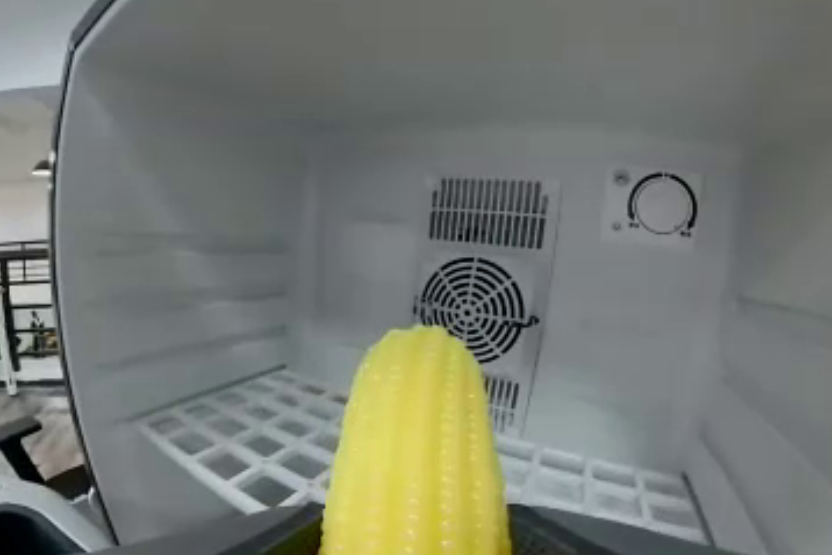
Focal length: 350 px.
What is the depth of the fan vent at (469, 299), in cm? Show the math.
Physical size ~ 7.9 cm
Endpoints: (433, 275), (520, 334)
Size in the image = sqrt((520 - 433)**2 + (334 - 275)**2) = 105 px
Distance from the camera = focal length * physical size / size in the image = 350 * 7.9 / 105 = 26.3 cm
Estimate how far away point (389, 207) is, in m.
0.28
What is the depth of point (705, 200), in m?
0.18
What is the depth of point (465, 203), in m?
0.26
